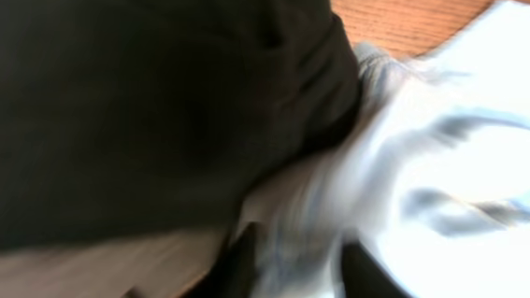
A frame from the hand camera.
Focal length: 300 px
Should the arm shift up or down, in the image from its camera, to be aimed at the black garment at (179, 65)? Format: JSON
Answer:
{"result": "up"}
How far does the hand have to reach forward to get level with the black garment at (179, 65) in cm? Format: JSON
Answer:
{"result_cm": 3}
In this picture, the black garment at (179, 65) is left of the gripper or right? Format: JSON
Answer:
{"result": "left"}
